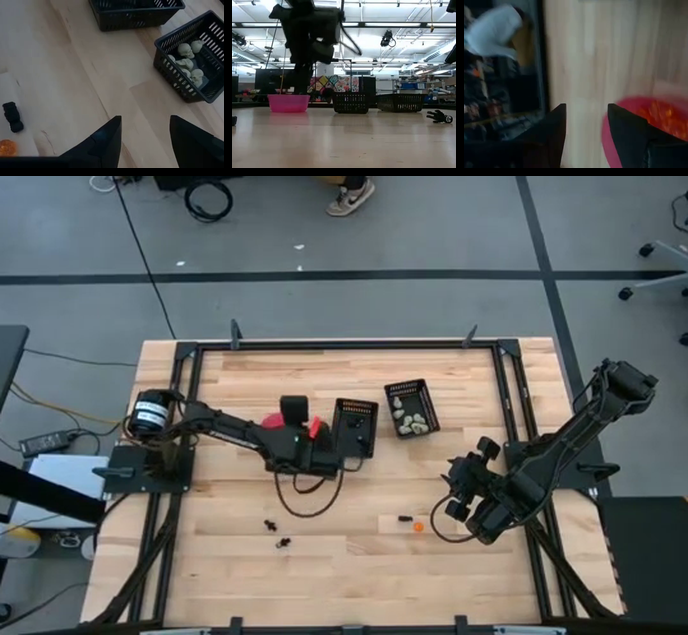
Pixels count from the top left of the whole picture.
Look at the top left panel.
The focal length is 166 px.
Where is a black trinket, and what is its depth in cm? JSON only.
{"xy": [12, 117], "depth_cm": 18.9}
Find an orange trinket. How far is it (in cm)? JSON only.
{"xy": [2, 147], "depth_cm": 17.8}
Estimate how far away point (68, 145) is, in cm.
19.8
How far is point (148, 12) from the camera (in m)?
0.261
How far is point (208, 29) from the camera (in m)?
0.305
